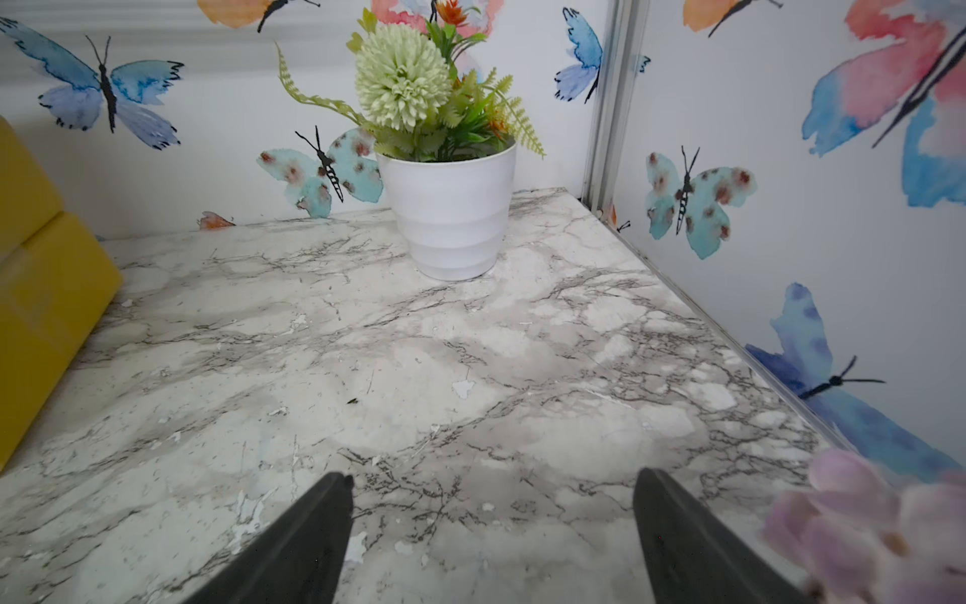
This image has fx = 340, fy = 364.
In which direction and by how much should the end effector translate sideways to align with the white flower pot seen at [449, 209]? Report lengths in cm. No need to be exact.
3 centimeters left
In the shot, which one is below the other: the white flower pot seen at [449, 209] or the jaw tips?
The jaw tips
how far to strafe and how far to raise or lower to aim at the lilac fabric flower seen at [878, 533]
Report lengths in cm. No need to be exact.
10 centimeters right, 0 centimeters down
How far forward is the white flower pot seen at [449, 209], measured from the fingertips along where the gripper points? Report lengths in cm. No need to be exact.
About 22 centimeters
